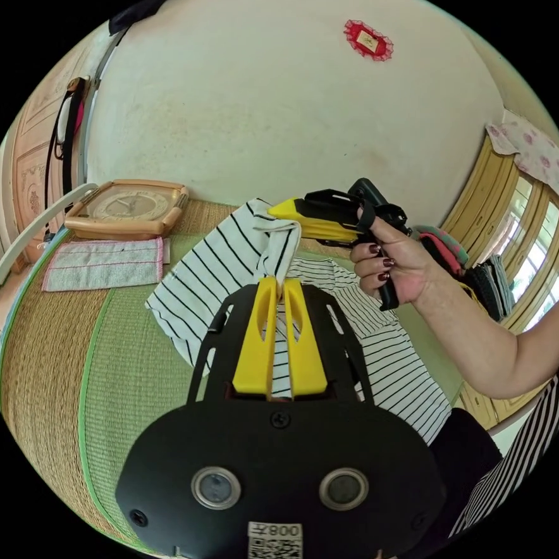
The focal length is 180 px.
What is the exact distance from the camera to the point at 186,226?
72.1cm

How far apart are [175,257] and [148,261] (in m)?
0.108

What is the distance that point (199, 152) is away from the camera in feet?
2.441

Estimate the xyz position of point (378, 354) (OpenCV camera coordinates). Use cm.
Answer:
(36.9, 27.6, 56.6)

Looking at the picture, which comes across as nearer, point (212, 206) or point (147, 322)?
point (147, 322)

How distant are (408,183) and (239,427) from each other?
180.0 cm

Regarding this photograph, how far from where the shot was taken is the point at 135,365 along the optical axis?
291 millimetres

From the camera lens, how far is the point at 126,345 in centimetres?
31.0

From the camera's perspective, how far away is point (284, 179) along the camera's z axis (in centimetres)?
98.4

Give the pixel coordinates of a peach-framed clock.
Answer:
(126,207)

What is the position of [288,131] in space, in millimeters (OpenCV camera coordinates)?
(49, -799, 767)

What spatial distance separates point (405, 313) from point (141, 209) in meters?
1.461

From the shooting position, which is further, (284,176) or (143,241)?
(284,176)

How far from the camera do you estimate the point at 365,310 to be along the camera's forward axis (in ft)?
2.367

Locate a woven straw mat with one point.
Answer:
(56, 356)

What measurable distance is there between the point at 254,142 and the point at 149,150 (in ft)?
1.863

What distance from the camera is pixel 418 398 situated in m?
0.441

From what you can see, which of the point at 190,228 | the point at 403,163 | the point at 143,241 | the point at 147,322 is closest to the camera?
the point at 147,322

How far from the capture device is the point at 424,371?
1.830 ft
